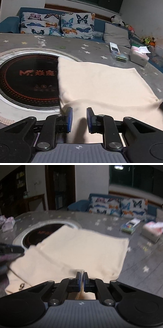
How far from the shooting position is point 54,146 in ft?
0.195

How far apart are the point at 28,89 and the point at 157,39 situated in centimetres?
262.5

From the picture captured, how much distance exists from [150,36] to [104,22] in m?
1.038

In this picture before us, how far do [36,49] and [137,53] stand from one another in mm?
447

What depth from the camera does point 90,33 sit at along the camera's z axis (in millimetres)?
2054

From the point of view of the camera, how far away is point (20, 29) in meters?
1.490

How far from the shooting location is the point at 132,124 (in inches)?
3.31

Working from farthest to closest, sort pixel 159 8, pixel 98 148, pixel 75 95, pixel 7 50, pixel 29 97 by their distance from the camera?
pixel 159 8, pixel 7 50, pixel 75 95, pixel 29 97, pixel 98 148

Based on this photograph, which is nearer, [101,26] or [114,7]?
[101,26]

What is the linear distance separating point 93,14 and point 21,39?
74.45 inches

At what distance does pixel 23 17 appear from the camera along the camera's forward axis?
5.040ft

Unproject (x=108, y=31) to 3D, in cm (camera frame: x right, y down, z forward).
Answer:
(52.3, -96.5, 221.8)

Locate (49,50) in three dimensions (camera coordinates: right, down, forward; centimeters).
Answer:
(-11.5, -11.3, 42.4)

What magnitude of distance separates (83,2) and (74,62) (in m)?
2.636

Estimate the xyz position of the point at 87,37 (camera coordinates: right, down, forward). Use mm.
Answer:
(99, -754, 2038)

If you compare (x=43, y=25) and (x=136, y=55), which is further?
(x=43, y=25)

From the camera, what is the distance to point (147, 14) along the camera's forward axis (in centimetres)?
218.2

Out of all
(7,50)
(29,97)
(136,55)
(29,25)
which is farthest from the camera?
(29,25)

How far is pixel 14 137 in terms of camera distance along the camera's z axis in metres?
0.060

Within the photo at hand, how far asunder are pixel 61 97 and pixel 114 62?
0.319m

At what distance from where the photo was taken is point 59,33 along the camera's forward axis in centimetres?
178.6

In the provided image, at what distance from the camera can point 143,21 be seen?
2332mm

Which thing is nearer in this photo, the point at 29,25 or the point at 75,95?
the point at 75,95
